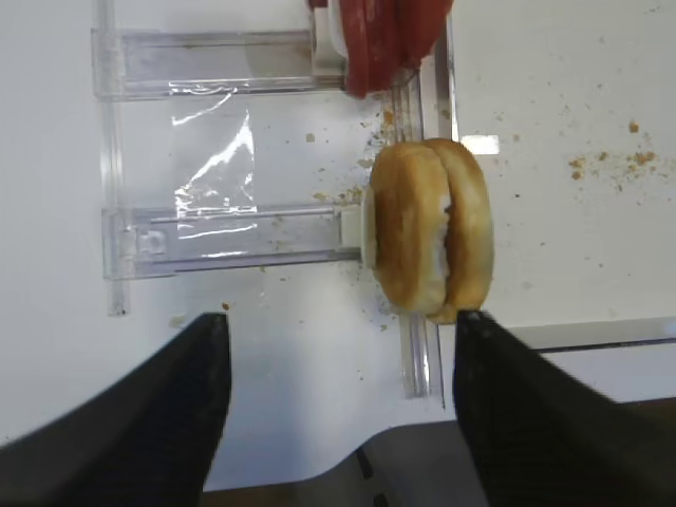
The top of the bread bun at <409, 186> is 90 mm above the tabletop.
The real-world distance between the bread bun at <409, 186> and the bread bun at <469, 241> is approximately 36 mm.
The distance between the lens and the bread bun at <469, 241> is 221 mm.
